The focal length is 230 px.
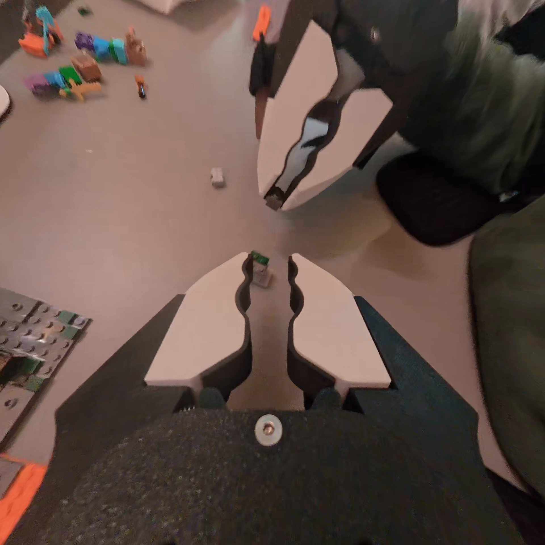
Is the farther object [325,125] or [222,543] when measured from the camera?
[325,125]

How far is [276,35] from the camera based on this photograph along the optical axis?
1.120ft

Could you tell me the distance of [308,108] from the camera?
136 millimetres

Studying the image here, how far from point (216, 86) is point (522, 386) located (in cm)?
43.7

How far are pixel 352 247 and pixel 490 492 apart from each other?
0.22 m

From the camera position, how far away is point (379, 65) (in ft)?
0.44

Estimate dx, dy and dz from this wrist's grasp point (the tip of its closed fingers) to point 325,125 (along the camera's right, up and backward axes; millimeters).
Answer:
(71, 186, -159)

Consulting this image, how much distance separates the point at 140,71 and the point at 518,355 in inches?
18.74

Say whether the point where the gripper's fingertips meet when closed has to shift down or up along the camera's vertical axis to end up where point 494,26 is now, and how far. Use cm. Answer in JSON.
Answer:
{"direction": "up", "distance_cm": 59.2}

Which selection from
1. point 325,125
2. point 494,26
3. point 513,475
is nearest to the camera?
point 513,475

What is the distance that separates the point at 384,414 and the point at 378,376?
10 mm

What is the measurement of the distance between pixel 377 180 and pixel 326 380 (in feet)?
0.95

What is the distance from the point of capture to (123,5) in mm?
289

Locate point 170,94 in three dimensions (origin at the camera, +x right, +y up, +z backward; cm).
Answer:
(-11.4, 19.9, -25.6)

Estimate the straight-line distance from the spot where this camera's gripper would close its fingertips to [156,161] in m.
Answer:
0.17

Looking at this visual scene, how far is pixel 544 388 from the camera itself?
0.18 m

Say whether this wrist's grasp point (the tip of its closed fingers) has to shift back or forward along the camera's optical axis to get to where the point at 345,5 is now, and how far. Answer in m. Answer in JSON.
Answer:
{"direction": "back", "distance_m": 0.026}

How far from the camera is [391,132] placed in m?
0.15

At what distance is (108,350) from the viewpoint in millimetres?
160

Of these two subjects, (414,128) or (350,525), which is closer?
(350,525)

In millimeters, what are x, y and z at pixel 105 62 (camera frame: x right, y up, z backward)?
(-182, 229, -249)

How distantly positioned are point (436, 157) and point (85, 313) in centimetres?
40.4

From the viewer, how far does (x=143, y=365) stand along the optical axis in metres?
0.07

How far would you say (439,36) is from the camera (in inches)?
5.07

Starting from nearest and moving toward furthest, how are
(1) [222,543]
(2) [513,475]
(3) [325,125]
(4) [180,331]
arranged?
(1) [222,543], (4) [180,331], (2) [513,475], (3) [325,125]

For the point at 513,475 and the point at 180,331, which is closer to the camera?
the point at 180,331

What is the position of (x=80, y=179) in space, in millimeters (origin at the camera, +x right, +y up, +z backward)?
(-166, 80, -197)
